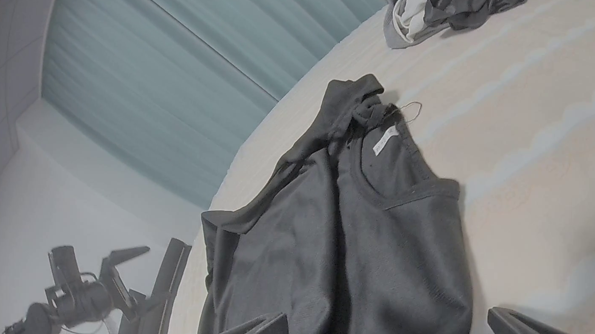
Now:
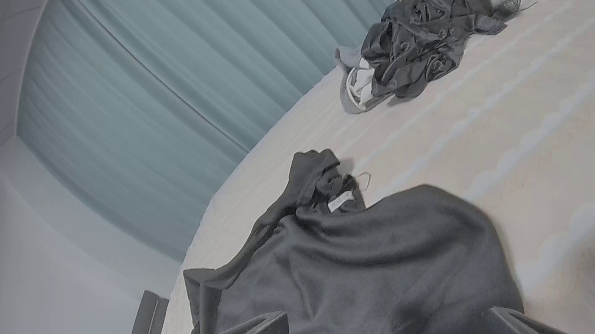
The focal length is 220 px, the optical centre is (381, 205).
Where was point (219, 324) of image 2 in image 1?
[233, 272]
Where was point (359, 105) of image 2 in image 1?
[407, 37]
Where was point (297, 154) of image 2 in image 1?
[333, 81]
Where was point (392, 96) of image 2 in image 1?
[448, 28]
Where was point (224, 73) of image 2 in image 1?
[256, 20]
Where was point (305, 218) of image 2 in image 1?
[336, 155]
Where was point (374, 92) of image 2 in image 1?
[427, 19]
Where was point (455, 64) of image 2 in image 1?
out of view
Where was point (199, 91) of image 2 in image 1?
[229, 40]
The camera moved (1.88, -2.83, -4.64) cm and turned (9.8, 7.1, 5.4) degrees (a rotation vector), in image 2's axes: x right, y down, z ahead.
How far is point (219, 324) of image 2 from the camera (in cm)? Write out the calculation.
Match in image 1: (233, 272)
Lens distortion: too large to triangulate
Estimated depth: about 29.8 cm
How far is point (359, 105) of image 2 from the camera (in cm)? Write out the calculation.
Match in image 1: (407, 37)
Lens distortion: too large to triangulate
Estimated depth: about 38.6 cm
